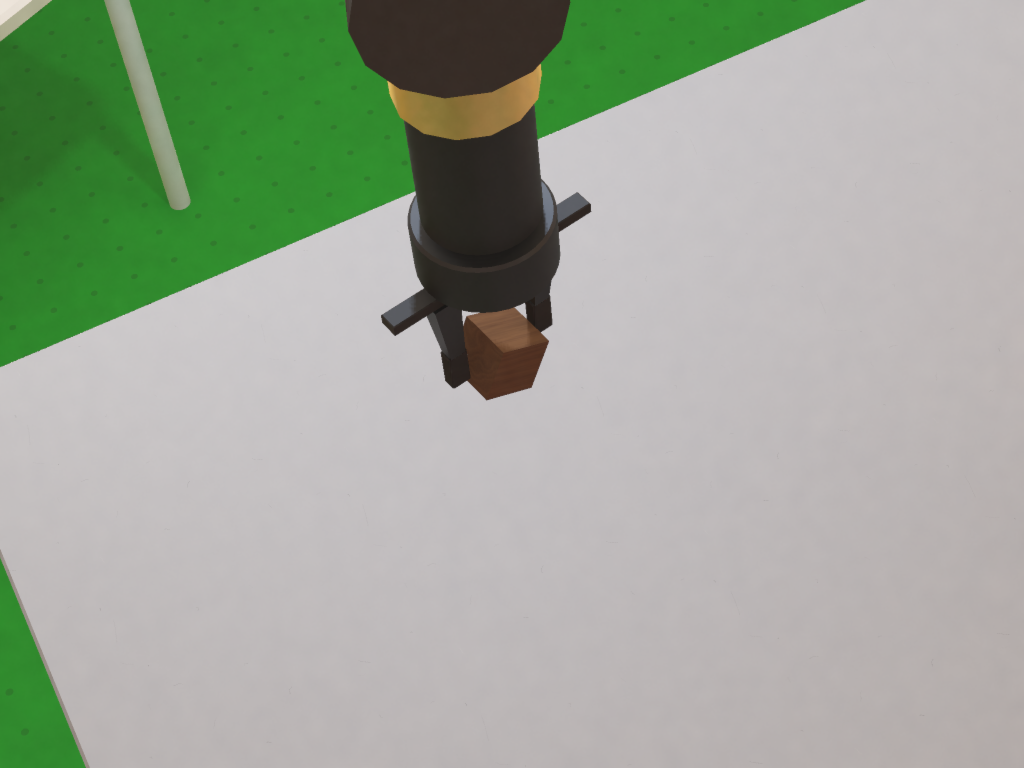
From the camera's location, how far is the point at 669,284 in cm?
118.8

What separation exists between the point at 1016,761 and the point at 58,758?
1.320m

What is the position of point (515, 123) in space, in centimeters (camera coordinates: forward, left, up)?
(70.5, -0.1, 9.7)

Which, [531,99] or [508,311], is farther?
[508,311]

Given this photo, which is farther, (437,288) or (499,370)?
(499,370)

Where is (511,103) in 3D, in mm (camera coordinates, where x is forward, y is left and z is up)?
(691, 0, 102)

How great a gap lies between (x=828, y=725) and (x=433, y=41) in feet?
1.657

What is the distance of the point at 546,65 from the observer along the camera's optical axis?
2.631 m

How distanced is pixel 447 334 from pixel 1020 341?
47.6cm

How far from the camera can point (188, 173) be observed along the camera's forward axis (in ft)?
8.387

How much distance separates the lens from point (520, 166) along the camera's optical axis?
72.4 centimetres

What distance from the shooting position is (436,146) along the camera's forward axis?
70.8cm

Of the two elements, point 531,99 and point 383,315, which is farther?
point 383,315

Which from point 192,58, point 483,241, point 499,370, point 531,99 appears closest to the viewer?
point 531,99

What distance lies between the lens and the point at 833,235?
1203mm

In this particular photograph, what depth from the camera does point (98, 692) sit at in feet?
3.427

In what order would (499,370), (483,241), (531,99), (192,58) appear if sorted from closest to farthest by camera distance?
(531,99) → (483,241) → (499,370) → (192,58)

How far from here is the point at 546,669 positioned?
103.3cm

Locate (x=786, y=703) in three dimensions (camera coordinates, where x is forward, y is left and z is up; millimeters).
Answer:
(1011, -146, -170)

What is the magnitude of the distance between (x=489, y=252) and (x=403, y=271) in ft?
1.518

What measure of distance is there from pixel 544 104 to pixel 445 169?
74.60 inches

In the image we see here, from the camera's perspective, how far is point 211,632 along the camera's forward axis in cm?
106.2

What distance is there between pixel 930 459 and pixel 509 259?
0.429 m
